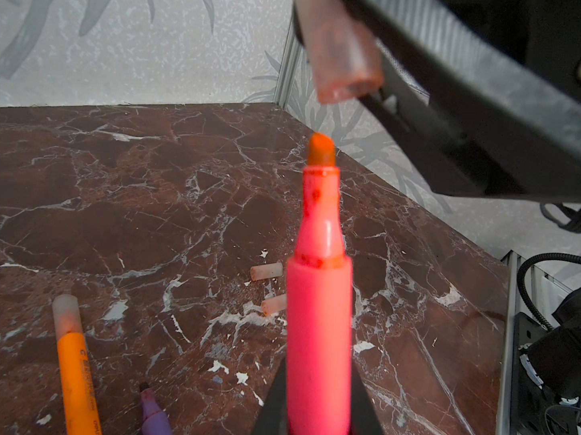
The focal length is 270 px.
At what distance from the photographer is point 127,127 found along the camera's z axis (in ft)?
1.565

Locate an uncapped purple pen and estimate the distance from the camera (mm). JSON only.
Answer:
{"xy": [159, 429], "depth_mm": 193}

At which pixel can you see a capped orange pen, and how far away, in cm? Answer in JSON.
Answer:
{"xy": [78, 387], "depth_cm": 19.9}

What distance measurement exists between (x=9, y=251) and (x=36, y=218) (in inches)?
1.69

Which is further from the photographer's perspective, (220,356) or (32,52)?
(32,52)

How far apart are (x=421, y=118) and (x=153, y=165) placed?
425mm

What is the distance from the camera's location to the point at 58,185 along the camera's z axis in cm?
34.6

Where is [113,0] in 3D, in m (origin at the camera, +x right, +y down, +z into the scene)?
(-0.282, -0.329, 0.474)

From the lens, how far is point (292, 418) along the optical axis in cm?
6.1

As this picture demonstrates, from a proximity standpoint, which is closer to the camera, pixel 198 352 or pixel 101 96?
pixel 198 352

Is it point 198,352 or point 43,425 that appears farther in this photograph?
point 198,352

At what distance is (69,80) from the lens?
19.30 inches

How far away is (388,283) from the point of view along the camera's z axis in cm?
37.5

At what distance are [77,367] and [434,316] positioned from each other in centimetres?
37.9

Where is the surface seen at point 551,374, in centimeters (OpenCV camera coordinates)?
(31.4, 17.6, 28.7)

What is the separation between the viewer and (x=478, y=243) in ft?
1.956

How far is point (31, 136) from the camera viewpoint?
395 mm

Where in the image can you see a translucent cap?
[338, 59]

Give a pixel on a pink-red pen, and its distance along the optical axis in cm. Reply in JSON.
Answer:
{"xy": [319, 312], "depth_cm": 5.4}

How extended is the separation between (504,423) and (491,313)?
165 millimetres

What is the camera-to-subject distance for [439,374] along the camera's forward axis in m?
0.289
